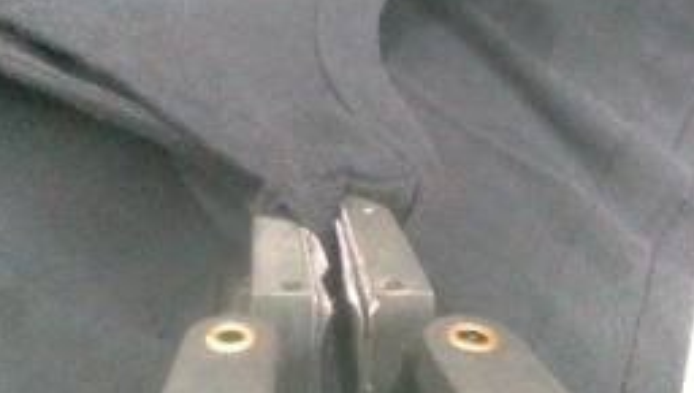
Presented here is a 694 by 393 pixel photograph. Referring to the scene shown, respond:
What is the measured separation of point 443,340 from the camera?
7.3cm

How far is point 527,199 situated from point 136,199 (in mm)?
127

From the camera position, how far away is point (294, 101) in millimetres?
148

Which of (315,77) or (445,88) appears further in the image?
(445,88)

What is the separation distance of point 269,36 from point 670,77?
0.189m

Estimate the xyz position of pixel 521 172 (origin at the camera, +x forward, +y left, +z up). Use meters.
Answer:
(0.210, -0.058, 0.008)

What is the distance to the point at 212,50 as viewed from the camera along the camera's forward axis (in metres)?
0.155

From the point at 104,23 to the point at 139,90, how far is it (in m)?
0.031

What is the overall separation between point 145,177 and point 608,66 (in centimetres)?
19.5

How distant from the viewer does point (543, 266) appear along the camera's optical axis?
0.195 meters

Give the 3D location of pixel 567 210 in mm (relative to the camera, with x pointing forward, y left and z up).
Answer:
(209, -72, -5)

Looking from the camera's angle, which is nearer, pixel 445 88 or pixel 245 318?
pixel 245 318

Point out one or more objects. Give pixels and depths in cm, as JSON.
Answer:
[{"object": "T-shirt", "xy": [23, 88], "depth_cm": 14.7}]

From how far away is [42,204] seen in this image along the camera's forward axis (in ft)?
0.447

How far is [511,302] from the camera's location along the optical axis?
0.185m

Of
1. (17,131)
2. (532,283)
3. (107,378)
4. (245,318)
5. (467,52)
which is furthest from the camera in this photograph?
(467,52)

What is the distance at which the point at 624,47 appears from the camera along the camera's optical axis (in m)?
0.268

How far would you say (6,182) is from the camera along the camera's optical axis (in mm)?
134
